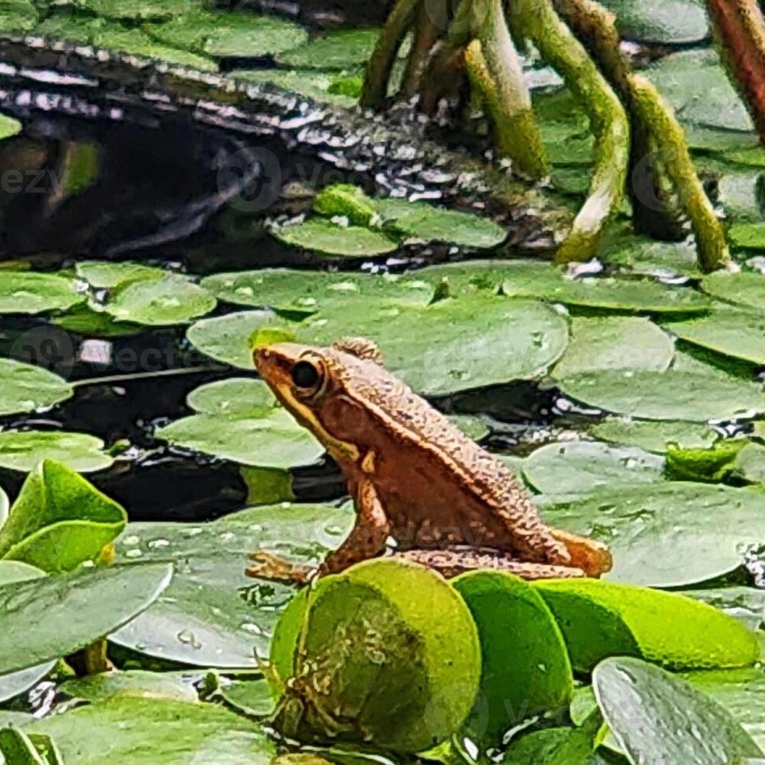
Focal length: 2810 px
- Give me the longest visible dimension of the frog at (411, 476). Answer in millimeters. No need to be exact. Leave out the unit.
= 60
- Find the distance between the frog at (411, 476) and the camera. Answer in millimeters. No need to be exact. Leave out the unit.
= 415
